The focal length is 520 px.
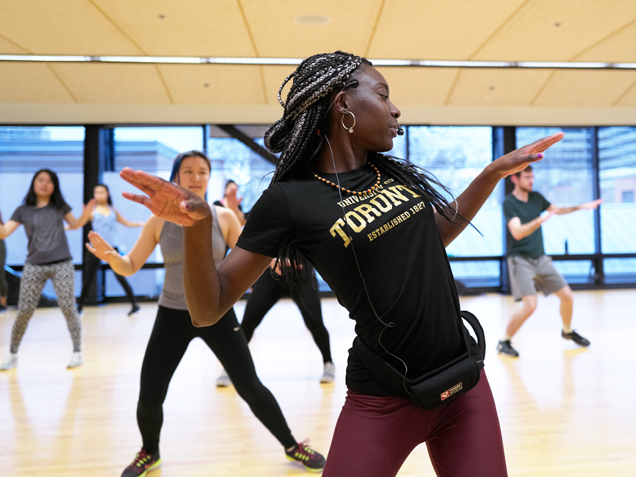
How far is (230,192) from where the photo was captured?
330 cm

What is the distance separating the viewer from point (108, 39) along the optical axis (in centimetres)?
608

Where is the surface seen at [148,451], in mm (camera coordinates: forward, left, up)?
(2509, 823, -1035)

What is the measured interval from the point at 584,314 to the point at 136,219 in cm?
696

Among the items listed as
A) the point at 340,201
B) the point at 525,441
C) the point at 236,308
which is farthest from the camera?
the point at 236,308

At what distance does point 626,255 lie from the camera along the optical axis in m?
9.25

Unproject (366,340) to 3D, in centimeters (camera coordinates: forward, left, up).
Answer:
(120, -11, -24)

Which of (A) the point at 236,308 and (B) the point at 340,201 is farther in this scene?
(A) the point at 236,308

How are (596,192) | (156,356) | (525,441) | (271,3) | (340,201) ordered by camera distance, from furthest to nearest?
1. (596,192)
2. (271,3)
3. (525,441)
4. (156,356)
5. (340,201)

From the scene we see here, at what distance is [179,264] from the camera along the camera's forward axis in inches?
99.0

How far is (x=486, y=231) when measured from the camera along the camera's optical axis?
9175 mm

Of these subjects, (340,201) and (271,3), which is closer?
(340,201)

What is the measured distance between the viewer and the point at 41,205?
14.5 feet

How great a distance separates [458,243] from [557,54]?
3506 millimetres

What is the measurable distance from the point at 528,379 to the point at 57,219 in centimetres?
400

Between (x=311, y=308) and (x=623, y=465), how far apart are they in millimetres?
1945

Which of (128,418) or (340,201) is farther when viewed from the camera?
(128,418)

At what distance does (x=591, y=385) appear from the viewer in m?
3.72

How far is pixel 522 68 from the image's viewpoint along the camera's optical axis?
717cm

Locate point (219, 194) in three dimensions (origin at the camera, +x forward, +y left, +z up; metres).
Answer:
(8.75, 1.67, 0.75)

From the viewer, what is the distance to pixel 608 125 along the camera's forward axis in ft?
29.8

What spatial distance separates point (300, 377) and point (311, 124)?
10.2 ft

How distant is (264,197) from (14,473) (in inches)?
90.0
